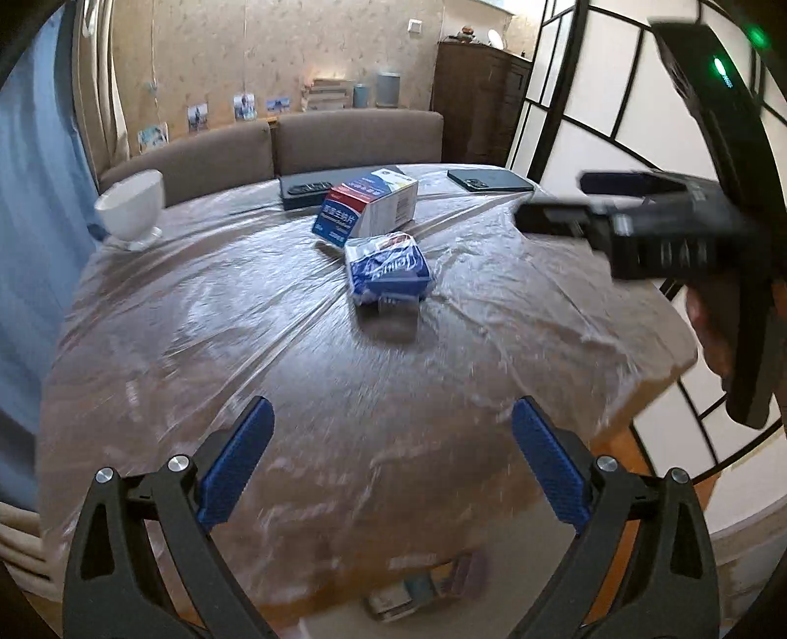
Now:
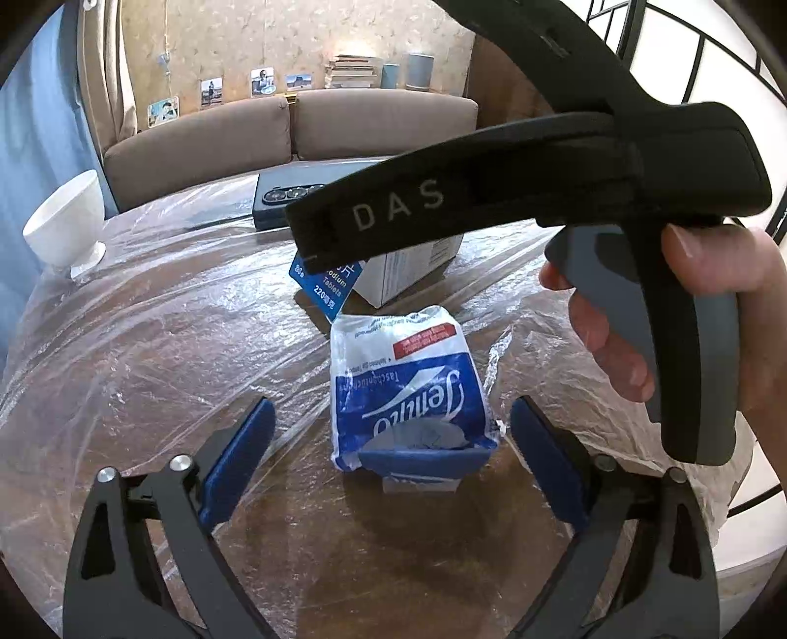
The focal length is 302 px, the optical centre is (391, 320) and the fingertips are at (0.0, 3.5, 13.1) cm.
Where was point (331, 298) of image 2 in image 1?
[341, 236]
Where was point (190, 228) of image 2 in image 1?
[233, 213]
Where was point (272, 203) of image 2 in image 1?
[295, 193]
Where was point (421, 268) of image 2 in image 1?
[390, 225]
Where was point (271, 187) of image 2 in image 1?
[291, 185]
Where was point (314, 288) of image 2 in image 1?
[329, 233]
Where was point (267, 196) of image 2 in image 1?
[291, 190]
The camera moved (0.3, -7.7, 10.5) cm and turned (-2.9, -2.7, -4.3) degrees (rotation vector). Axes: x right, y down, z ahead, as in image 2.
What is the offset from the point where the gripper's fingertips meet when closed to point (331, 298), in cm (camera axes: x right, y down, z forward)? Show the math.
Match in image 1: (341, 236)
Lens distortion: too large to triangulate
Estimated depth ≈ 14.0 cm
Right of the camera = (x - centre x) × depth / focal length = (331 - 391) × 14.0 / 302 = -2.8 cm
Down from the camera = (y - centre y) × depth / focal length = (298 - 320) × 14.0 / 302 = -1.0 cm
From the fingertips = (right, down, depth) - fingertips = (-2.8, -1.0, 14.0) - (0.0, 3.5, 13.1) = (-2.8, -4.5, 0.9) cm
Between the fingers? no
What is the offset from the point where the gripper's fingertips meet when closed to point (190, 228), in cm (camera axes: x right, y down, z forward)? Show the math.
Match in image 1: (233, 213)
Lens distortion: too large to triangulate
Estimated depth ≈ 18.7 cm
Right of the camera ≈ -15.5 cm
Down from the camera ≈ -7.1 cm
From the fingertips = (right, down, depth) - fingertips = (-15.5, -7.1, 18.7) - (0.0, 3.5, 13.1) = (-15.5, -10.6, 5.6) cm
Between the fingers? no
